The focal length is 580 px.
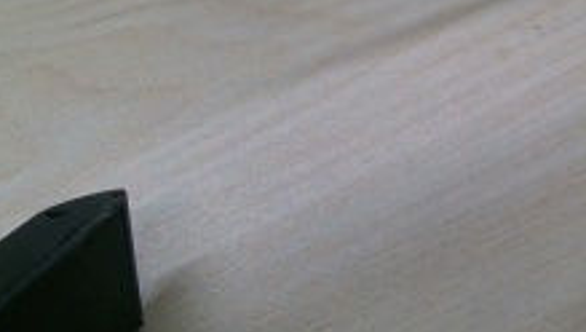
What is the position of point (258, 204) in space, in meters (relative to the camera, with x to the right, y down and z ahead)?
(-0.006, 0.007, 0.111)

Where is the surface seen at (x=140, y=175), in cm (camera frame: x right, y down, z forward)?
(-2.9, 0.2, 11.6)

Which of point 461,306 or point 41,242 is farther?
point 461,306

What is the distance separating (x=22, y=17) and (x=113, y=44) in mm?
24

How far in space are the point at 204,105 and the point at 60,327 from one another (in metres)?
0.061

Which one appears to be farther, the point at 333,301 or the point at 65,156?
the point at 65,156

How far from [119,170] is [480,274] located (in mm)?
71

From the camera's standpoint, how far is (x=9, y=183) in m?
0.119

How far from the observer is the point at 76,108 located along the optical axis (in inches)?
4.94

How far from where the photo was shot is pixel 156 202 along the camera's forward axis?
0.113m

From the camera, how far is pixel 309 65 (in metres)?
0.124

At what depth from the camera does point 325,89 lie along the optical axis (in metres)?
0.121

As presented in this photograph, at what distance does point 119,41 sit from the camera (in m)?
0.133

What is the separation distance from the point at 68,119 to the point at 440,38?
0.260 ft

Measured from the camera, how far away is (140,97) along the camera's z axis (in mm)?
125

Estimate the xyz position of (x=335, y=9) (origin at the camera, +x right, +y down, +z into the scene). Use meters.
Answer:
(0.010, -0.035, 0.130)

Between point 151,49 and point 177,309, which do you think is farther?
point 151,49

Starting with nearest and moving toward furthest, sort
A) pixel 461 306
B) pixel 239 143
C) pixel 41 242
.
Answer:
1. pixel 41 242
2. pixel 461 306
3. pixel 239 143

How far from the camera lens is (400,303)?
0.098 m

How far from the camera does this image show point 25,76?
0.430ft

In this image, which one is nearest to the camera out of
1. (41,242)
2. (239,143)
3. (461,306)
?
(41,242)

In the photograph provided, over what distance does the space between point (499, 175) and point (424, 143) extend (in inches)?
0.62

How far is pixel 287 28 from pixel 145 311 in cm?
6.6
